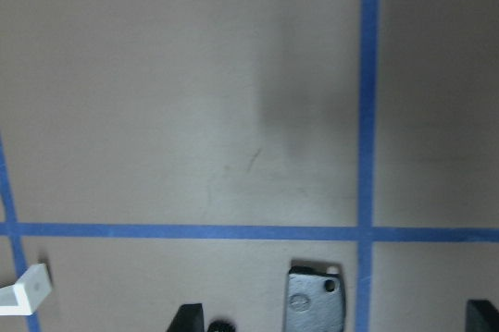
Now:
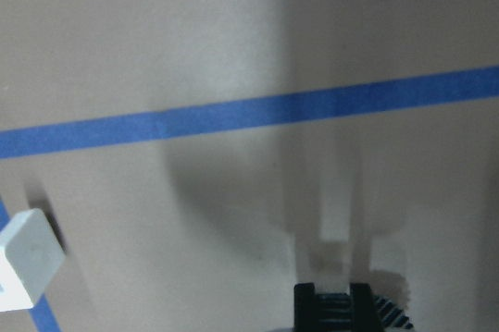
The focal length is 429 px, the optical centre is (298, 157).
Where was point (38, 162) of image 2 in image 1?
[47, 240]
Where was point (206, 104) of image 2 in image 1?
[133, 224]
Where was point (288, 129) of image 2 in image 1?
[171, 241]
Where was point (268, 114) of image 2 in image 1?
[162, 233]
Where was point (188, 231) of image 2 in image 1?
[117, 285]
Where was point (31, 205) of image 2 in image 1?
[39, 261]
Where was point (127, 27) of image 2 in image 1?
[101, 186]
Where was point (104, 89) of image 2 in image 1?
[86, 211]
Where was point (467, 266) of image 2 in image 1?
[260, 323]
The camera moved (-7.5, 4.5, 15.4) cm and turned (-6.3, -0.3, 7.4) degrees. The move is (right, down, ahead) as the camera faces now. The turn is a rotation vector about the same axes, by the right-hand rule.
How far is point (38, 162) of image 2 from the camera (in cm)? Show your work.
Same point in image 1: (47, 240)
Lens distortion: small
Corrected for the turn = (47, 240) rotated by (6.3, 0.3, -7.4) degrees = (64, 222)
Disparity in y = 222 - 162 = 60 px
Pixels from centre = 222 - 157 = 65 px
Depth = (focal length * move down - pixels from centre * move ahead) / disparity = (429 * 4.5 - 65 * 15.4) / 60 = (1930.5 - 1001) / 60 = 929.5 / 60 = 15.5 cm
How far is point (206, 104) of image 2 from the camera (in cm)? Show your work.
Same point in image 1: (133, 224)
Lens distortion: small
Corrected for the turn = (133, 224) rotated by (6.3, 0.3, -7.4) degrees = (145, 196)
Disparity in y = 196 - 104 = 92 px
Pixels from centre = 196 - 157 = 39 px
Depth = (focal length * move down - pixels from centre * move ahead) / disparity = (429 * 4.5 - 39 * 15.4) / 92 = (1930.5 - 600.6) / 92 = 1329.9 / 92 = 14.5 cm
